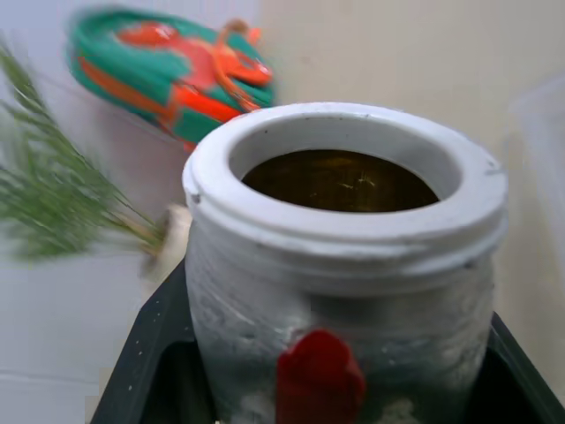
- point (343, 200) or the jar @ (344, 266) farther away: point (343, 200)
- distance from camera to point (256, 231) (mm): 58
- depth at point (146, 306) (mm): 67
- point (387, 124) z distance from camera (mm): 68
